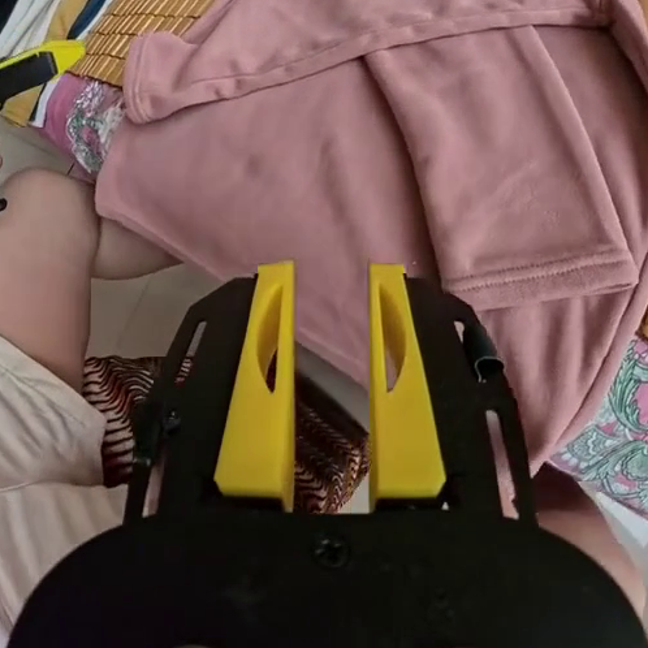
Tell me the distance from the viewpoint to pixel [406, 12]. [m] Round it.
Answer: 0.23m
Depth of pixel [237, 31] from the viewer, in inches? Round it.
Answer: 11in
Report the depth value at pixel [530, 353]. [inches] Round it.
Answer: 8in
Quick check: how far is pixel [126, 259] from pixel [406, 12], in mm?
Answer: 418mm
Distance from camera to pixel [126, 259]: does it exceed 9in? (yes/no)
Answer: Yes
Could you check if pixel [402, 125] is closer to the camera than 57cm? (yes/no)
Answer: Yes
